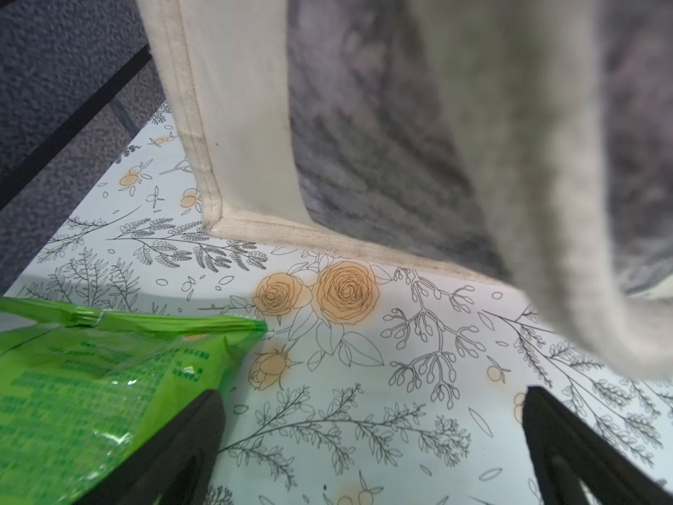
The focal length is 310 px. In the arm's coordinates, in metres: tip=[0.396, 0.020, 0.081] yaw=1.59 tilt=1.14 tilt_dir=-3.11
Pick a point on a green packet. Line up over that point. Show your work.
Green packet: at (42, 383)
Spot straight below the gripper: (372, 432)
Error right in the image ≈ -0.114 m
Error up in the image ≈ 0.007 m
Image right, in the arm's axes = (cos(yaw), sin(yaw)) = (cos(1.59), sin(1.59)) = (-0.019, 1.000)
Image up, in the arm's axes = (-sin(yaw), cos(yaw)) = (-1.000, -0.019)
Move = error right × image right + error up × image up = -0.114 × (-0.019, 1.000) + 0.007 × (-1.000, -0.019) = (-0.005, -0.114) m
Target = tip + move = (0.396, 0.020) + (-0.005, -0.114) = (0.391, -0.094) m
Length of the move = √((-0.005)² + (-0.114)²) = 0.114 m
Lined up before the move (within 0.02 m)? 0.114 ≥ 0.02, so no
